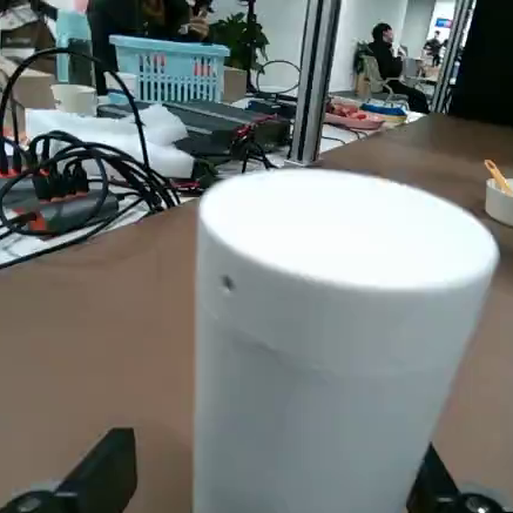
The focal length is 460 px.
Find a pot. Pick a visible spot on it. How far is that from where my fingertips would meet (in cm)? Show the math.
Where the fingertips would meet: at (271, 436), depth ≈ 15.6 cm
Pot: at (329, 352), depth ≈ 7.3 cm
Ahead = object depth - fingertip depth = 7.3 - 15.6 = -8.3 cm
Right of the fingertips ≈ 1.4 cm
Down from the fingertips ≈ -4.0 cm
Distance = √(ahead² + right² + down²) = √((-8.3)² + 1.4² + (-4.0)²) = 9.3 cm
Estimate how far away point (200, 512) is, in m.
0.119
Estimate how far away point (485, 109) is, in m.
1.740
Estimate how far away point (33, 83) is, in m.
0.789
